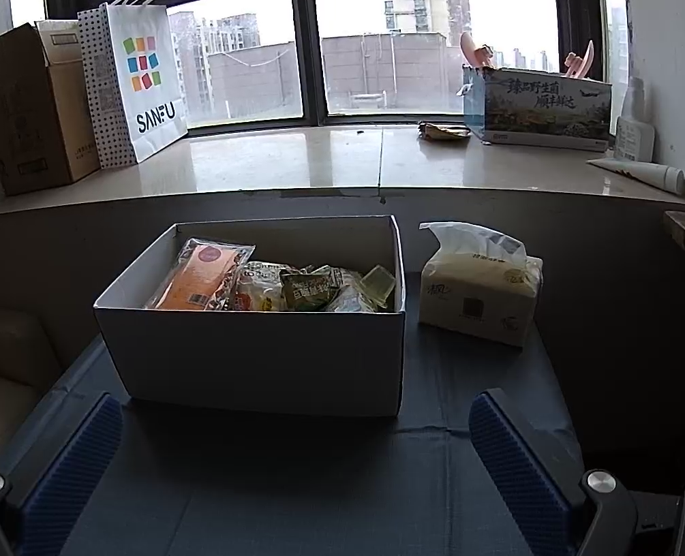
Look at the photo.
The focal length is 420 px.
Work out how far the printed box at pixel (538, 110) is from the white SANFU bag at pixel (140, 75). [cm] No need to be exact. Say it as you would aloud.
ninety-two centimetres
The white cardboard box at pixel (259, 358) or the printed box at pixel (538, 110): which one is nearer the camera?
the white cardboard box
Pick the nearer of the white SANFU bag at pixel (140, 75) and the brown carton at pixel (34, 110).
the brown carton
Taking the dark blue table mat at pixel (300, 546) as the closer one, how much farther is the soft tissue pack at pixel (480, 280)? [cm] No need to be exact. Say it as you would aloud.
eighteen centimetres
